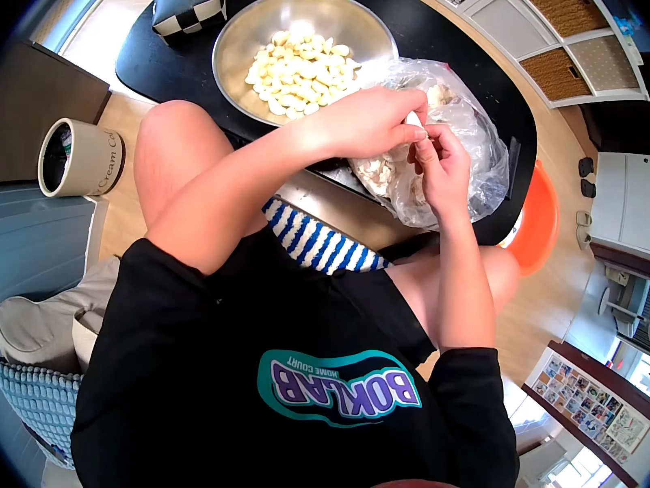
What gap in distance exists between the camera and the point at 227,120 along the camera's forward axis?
33.8 cm

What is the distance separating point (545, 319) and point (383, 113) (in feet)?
5.970

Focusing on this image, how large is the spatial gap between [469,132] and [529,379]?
202.6 cm

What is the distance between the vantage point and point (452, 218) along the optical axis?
27.7 centimetres

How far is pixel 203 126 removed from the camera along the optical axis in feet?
0.854

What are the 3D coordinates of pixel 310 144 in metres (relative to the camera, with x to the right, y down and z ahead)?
(-0.013, -0.086, 0.204)

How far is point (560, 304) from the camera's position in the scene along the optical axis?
1176 millimetres

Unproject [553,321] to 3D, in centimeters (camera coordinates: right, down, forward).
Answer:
(165.8, 54.8, 117.0)

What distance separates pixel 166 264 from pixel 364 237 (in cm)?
71.0

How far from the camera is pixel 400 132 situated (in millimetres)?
236

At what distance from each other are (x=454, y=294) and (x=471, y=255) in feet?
0.196

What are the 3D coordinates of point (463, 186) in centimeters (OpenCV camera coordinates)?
(16.3, -7.1, 26.0)

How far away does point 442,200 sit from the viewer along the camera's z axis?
0.272m

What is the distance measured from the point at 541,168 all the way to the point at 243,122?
0.862m

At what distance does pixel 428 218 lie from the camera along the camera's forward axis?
1.184 feet

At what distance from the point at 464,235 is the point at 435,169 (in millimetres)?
94

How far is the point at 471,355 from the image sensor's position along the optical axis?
295 millimetres

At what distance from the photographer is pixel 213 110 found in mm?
328
